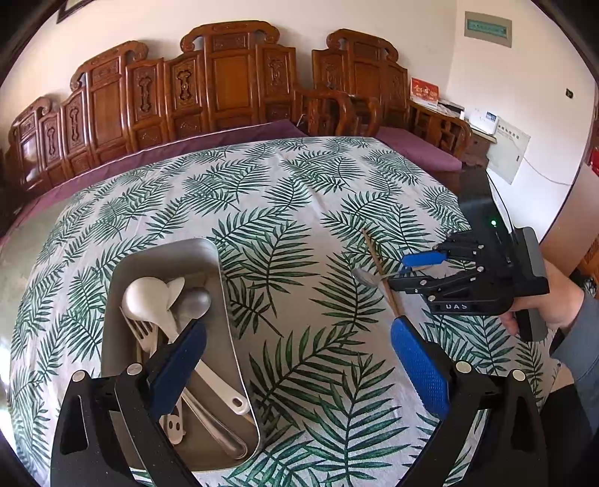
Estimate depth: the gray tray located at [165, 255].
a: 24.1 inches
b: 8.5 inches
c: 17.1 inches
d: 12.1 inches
b
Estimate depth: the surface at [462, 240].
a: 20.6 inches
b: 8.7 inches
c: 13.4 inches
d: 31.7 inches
b
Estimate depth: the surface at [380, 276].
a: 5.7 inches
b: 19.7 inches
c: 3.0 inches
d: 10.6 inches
d
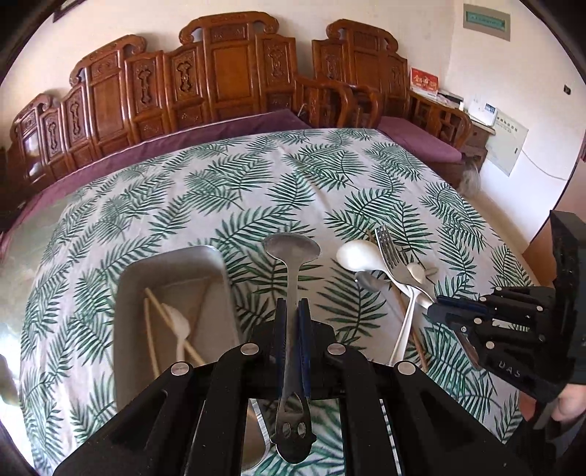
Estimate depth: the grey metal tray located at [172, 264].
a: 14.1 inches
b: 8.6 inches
b
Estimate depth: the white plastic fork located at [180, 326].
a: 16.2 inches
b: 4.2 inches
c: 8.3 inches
c
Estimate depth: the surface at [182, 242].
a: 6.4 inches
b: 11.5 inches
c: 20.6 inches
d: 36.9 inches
b
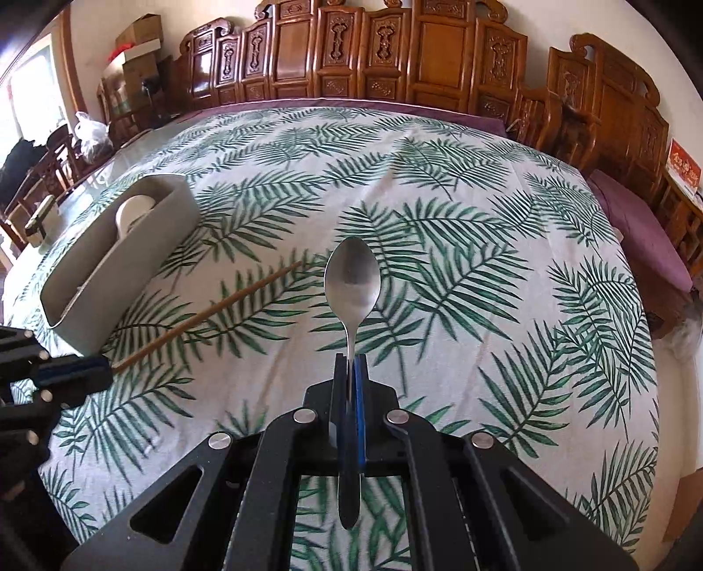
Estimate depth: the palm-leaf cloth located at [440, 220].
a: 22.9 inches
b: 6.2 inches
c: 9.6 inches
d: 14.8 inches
c
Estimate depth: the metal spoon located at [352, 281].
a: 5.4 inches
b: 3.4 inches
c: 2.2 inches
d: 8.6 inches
a
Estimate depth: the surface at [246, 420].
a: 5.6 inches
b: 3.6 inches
a
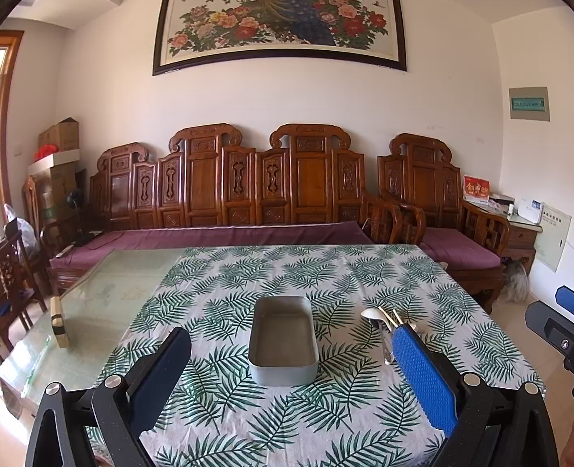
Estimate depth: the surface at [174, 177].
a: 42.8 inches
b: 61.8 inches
b
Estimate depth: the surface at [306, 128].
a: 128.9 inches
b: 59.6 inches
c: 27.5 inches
b
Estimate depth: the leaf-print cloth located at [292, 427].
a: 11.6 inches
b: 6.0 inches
a
